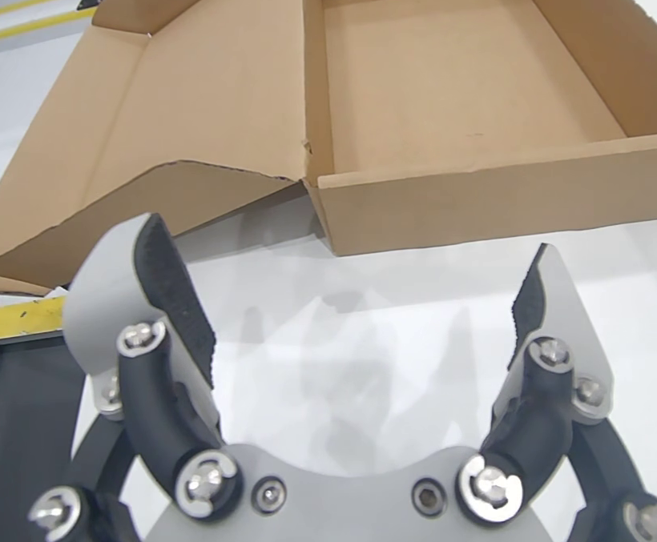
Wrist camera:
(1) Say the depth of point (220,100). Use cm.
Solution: 24.9 cm
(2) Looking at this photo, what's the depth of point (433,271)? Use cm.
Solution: 22.2 cm
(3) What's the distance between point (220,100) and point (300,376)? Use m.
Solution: 0.185 m
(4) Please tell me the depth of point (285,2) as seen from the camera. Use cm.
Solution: 26.0 cm
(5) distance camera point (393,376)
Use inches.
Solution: 7.9 in
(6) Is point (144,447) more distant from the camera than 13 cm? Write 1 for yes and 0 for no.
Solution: 0
